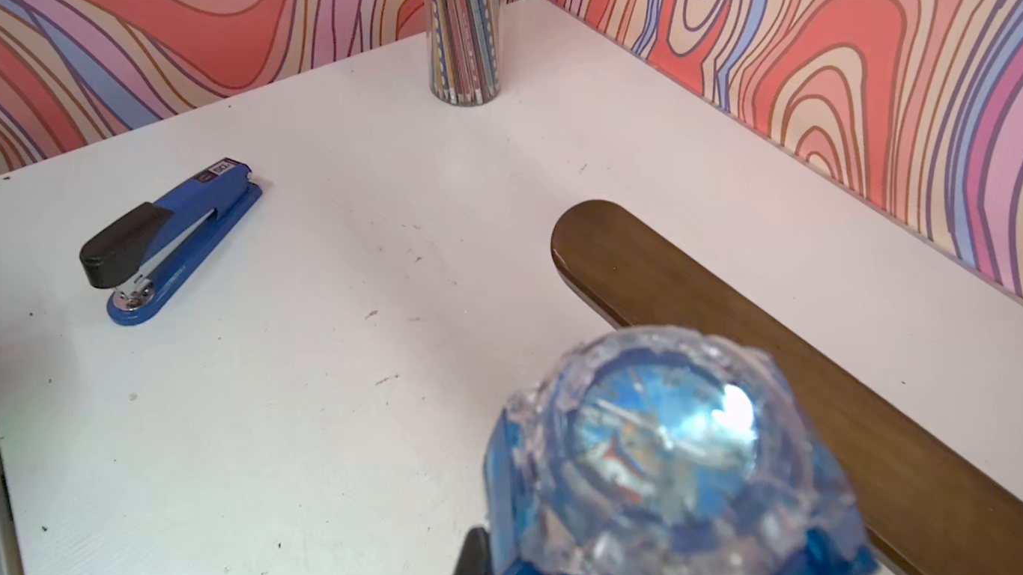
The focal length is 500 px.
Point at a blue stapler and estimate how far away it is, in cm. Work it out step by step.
Pixel: (143, 255)
Edges: (105, 288), (253, 183)
Apparent span = √((253 − 105)² + (288 − 183)²) = 181 px
Actual span ≈ 14.1 cm
Distance = focal length × actual span ÷ apparent span = 500 × 14.1 ÷ 181 = 39.0 cm
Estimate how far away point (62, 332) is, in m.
0.371
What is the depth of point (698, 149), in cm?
56.3
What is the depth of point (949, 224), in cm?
51.1
